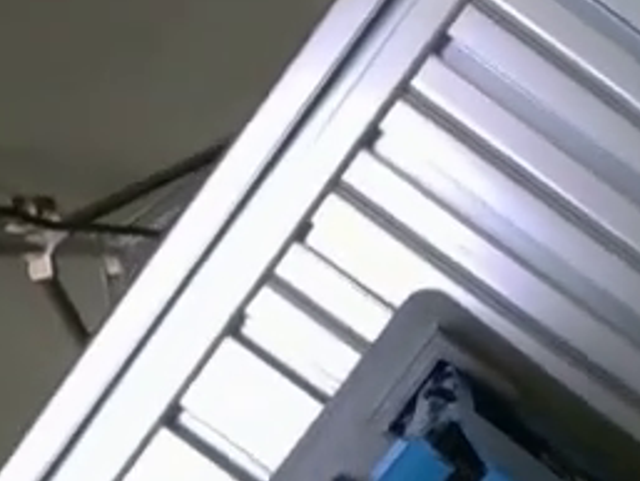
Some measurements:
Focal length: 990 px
(1) Distance from pixel (21, 158) to pixel (529, 347), in mm? Leave out the unit.
Solution: 931
(2) Distance from pixel (633, 242) to pixel (481, 43), in mm? Leave out the unit.
Solution: 86
(3) Distance from pixel (90, 387) to pixel (123, 462), in mm? Leave out the unit.
Solution: 28
(4) Tell me the distance from the viewpoint to pixel (123, 462). I need it in mm. Leave out the unit.
Solution: 348
(5) Estimate the extra distance from the camera to pixel (21, 158) compared with pixel (633, 242). I need it in mm. Leave out the unit.
Solution: 830
(6) Give me the depth of pixel (90, 387). I need it in mm. Leave out the unit.
Solution: 351
